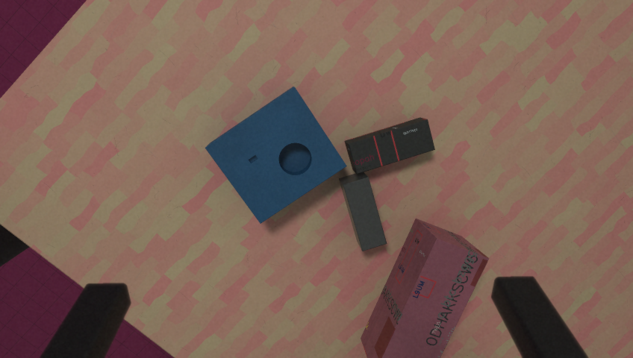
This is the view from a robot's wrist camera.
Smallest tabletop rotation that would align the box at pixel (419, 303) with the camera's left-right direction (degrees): 67
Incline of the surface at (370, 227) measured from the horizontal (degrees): 0
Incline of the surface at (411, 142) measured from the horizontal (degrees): 0
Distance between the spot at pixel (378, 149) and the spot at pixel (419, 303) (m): 0.14
